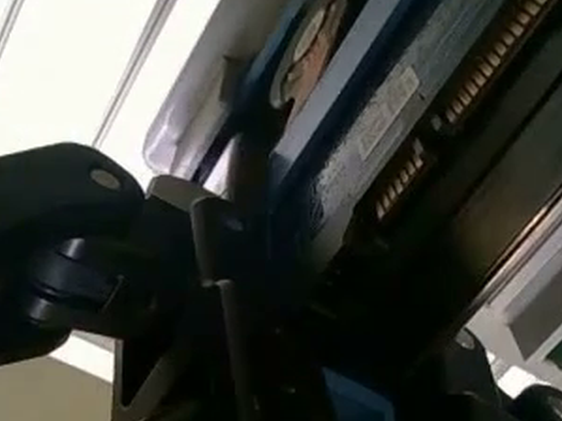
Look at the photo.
Looking at this photo, what's the depth of pixel (100, 265)? Use a full sentence.
From the viewpoint of this photo, pixel (100, 265) is 107mm away.
What's the distance from my viewpoint to pixel (192, 111)? Use a full sentence.
Seen from the camera, pixel (192, 111) lies at a depth of 239mm.
Report the depth value at pixel (517, 408). Use a full sentence.
Pixel (517, 408) sits 118mm from the camera.
